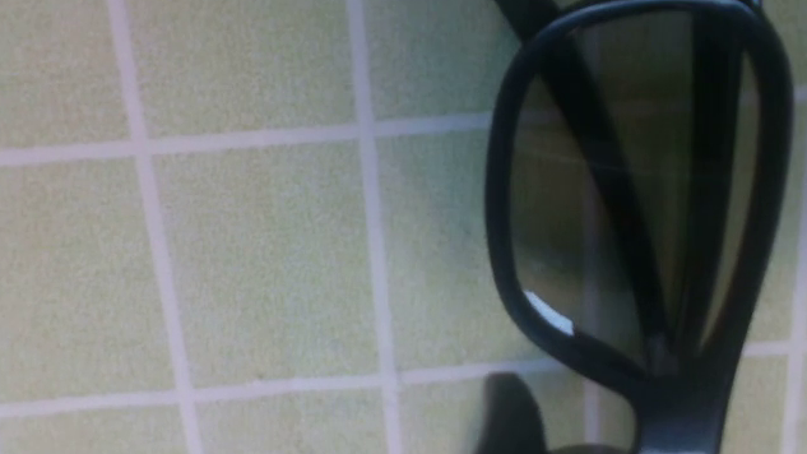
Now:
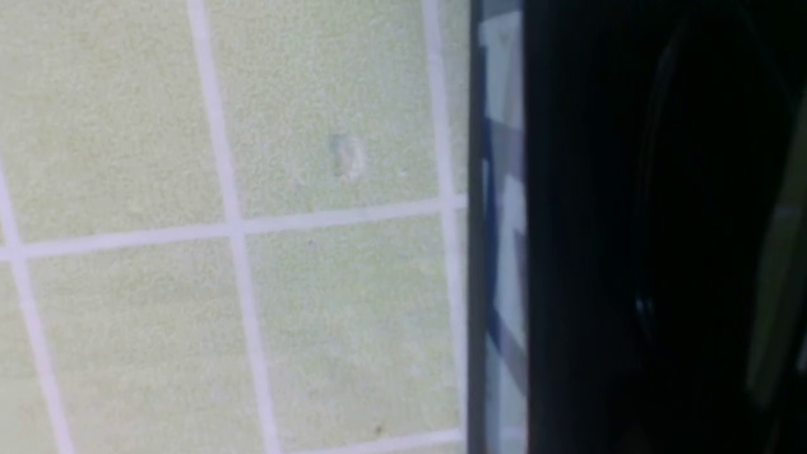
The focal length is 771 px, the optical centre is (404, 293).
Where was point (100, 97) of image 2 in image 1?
out of view
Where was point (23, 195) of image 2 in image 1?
out of view
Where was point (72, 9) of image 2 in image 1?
out of view
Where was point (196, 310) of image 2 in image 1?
out of view
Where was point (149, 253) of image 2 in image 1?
out of view
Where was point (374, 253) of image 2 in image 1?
out of view
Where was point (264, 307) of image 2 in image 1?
out of view
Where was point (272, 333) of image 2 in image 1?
out of view
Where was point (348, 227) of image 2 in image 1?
out of view
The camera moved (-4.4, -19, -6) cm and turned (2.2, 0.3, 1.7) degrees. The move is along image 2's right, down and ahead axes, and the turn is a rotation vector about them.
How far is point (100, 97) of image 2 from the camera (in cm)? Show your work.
In image 1: out of view, so can't triangulate
Depth ~ 13.3 cm
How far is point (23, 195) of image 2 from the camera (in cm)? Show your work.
In image 1: out of view, so can't triangulate
Depth ~ 13.7 cm
